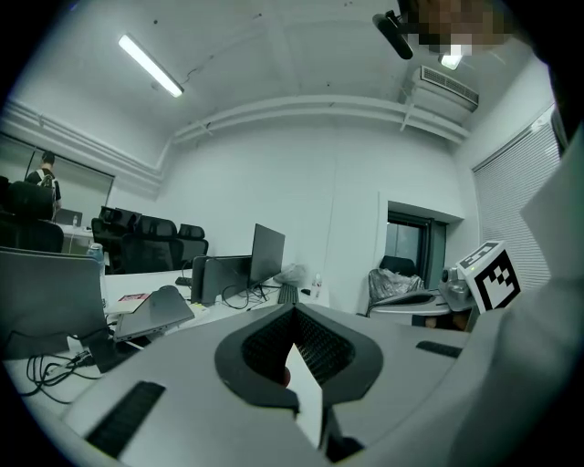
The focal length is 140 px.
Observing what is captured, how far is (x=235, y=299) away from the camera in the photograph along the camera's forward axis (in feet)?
2.46

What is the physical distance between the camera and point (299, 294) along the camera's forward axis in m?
1.06

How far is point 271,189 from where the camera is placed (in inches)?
65.27

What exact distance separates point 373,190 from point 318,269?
1.08m

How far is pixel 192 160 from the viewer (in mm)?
2136

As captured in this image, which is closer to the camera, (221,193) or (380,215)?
(380,215)

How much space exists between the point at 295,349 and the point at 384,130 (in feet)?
8.07

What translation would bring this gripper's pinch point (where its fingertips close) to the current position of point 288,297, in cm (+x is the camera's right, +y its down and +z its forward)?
(-3.1, 37.8, 78.0)

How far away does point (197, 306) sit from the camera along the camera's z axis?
50.5 centimetres

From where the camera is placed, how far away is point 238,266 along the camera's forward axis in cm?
78.3

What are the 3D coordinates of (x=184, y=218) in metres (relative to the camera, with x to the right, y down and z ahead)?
(-1.811, -0.280, 1.962)

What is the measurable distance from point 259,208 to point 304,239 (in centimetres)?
68.1

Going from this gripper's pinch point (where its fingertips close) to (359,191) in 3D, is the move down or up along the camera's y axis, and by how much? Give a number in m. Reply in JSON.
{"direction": "up", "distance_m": 0.536}

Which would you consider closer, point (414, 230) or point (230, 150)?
point (414, 230)

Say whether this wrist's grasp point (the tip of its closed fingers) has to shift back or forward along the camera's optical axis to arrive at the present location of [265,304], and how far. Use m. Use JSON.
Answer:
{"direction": "forward", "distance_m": 0.667}

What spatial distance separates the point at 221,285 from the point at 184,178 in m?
2.60

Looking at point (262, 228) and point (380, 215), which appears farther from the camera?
point (380, 215)

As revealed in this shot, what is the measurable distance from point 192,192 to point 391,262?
294.4cm

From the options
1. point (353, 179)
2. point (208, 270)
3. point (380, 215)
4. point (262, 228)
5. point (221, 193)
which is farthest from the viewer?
point (221, 193)

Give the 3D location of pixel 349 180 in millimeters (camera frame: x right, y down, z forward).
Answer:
(665, -633, 1447)

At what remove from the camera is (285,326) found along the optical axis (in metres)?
0.09

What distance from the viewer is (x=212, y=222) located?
1811mm

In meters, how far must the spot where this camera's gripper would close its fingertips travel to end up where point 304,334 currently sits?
0.03

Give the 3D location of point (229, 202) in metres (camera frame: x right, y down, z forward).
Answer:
(-0.868, -0.446, 1.778)

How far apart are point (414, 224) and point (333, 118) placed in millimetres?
1888

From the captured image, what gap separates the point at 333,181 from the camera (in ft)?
4.89

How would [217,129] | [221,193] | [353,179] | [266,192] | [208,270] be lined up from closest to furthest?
[208,270]
[353,179]
[266,192]
[221,193]
[217,129]
